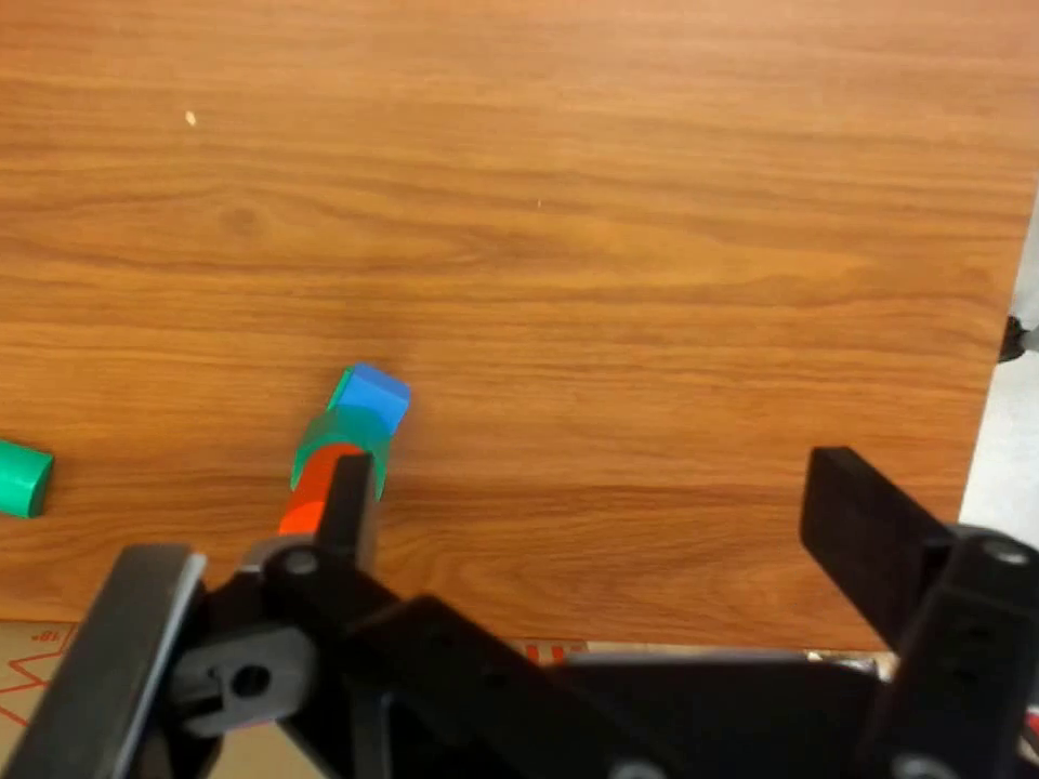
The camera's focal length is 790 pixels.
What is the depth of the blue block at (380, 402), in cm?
35.1
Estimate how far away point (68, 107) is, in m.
0.36
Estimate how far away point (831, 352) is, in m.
0.40
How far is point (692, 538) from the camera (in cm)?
42.4
